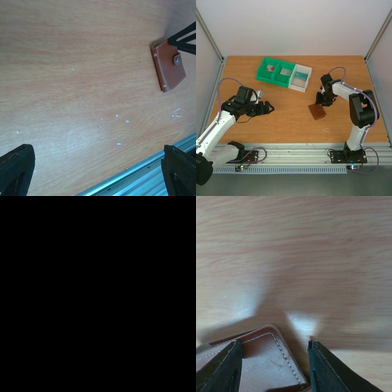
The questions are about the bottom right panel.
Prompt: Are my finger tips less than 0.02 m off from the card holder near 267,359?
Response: Yes.

